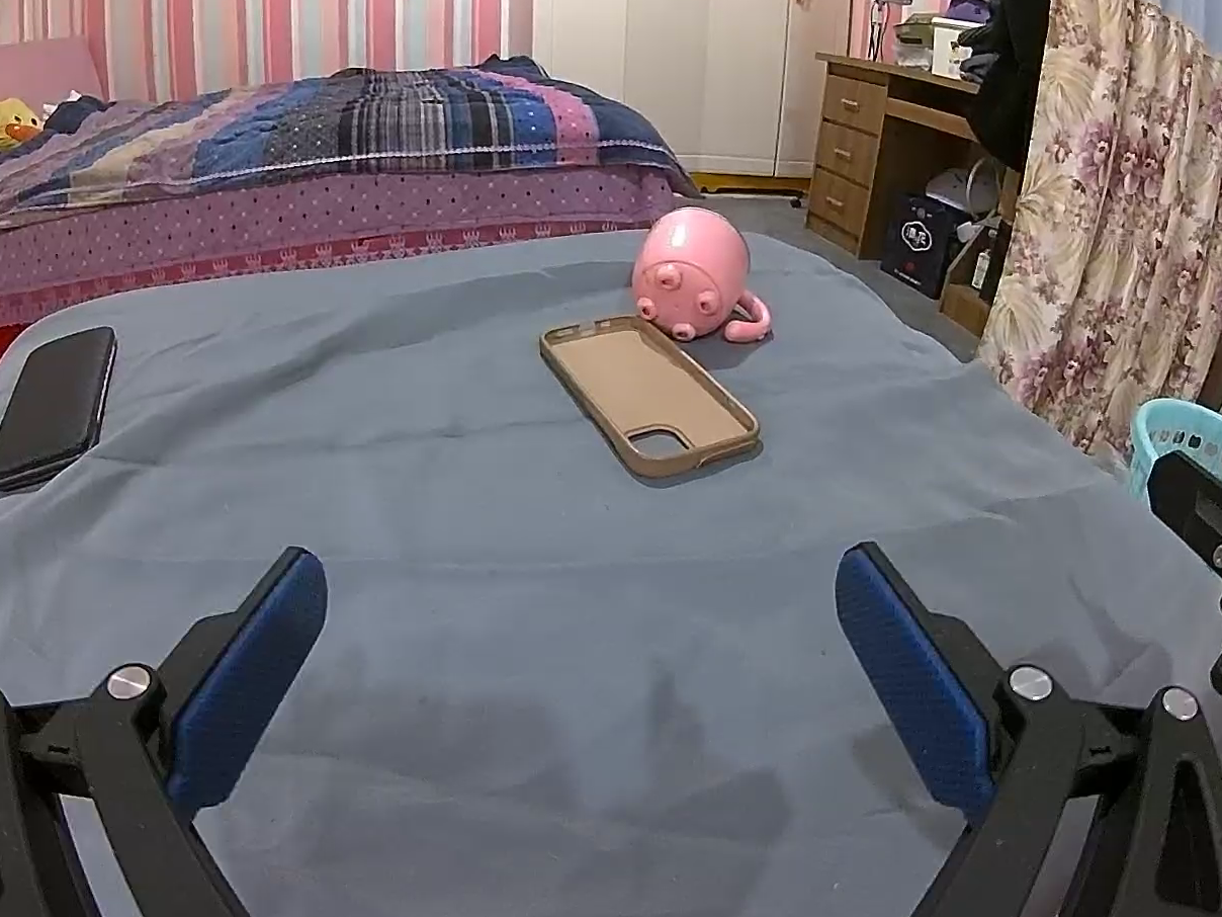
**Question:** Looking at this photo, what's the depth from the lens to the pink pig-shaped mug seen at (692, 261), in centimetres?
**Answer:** 38.4 cm.

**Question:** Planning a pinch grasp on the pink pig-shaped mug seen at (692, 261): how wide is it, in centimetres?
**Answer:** 7.7 cm.

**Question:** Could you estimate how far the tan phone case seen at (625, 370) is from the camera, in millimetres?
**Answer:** 368 mm.

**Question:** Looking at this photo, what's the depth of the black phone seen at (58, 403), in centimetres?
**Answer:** 28.5 cm.

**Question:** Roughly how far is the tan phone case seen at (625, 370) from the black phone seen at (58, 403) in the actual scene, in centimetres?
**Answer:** 35.7 cm.

